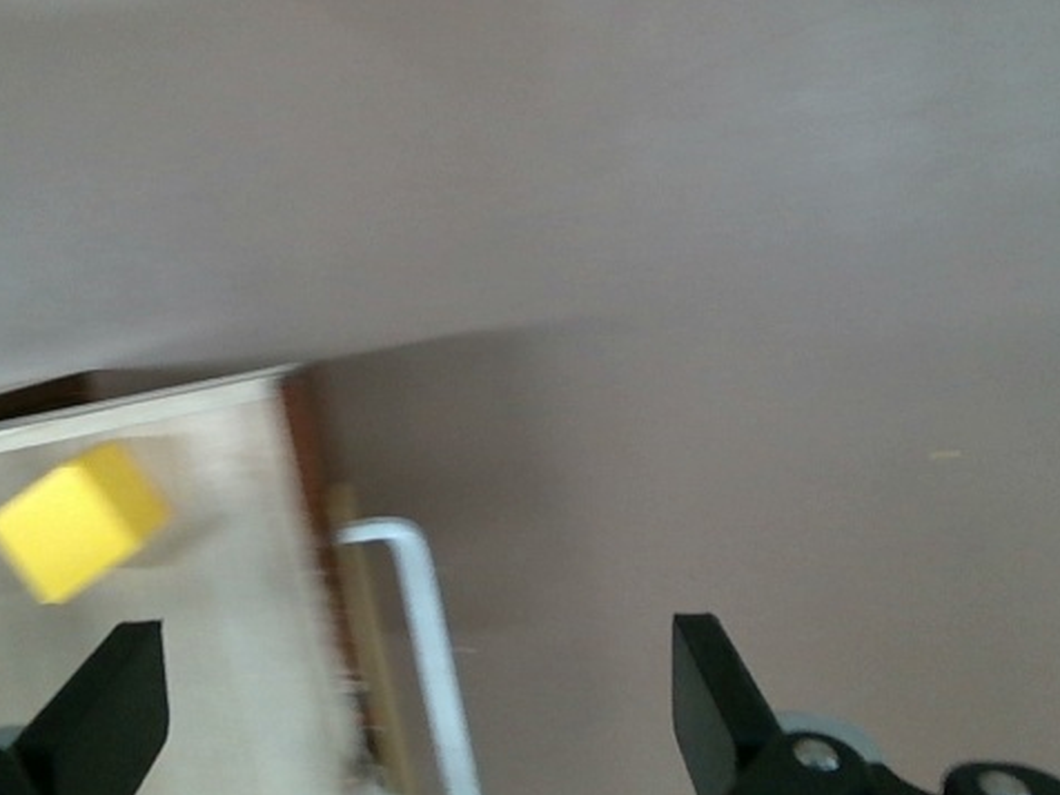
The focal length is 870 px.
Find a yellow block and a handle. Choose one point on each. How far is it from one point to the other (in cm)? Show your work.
Yellow block: pixel (94, 511), depth ≈ 38.1 cm
Handle: pixel (406, 540), depth ≈ 39.9 cm
Gap in the image plane ≈ 13.8 cm
Depth gap = 39.9 − 38.1 = 1.8 cm
Straight-line distance = √(gap in the image plane² + depth gap²) = √(13.8² + 1.8²) = 13.9 cm
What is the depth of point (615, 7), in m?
0.501
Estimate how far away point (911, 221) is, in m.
0.498
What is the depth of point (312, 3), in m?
0.514
